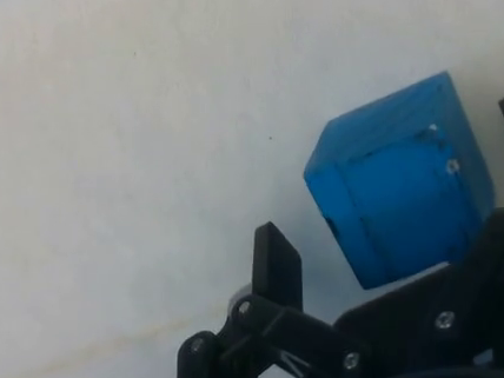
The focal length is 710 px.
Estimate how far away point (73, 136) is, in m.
0.30
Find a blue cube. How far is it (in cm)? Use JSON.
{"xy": [396, 176], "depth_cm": 22.6}
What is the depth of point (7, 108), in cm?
30.2
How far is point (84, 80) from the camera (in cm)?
28.8
